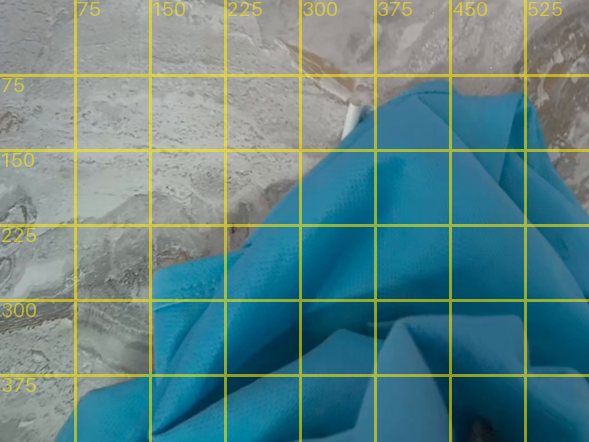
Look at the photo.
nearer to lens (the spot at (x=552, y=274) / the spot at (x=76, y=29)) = the spot at (x=552, y=274)
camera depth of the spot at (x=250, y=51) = 27 cm
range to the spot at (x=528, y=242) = 14 cm
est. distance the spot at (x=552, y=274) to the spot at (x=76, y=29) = 32 cm
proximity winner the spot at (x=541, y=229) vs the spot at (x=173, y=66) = the spot at (x=541, y=229)
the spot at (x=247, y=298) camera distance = 17 cm
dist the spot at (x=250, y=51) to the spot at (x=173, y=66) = 5 cm
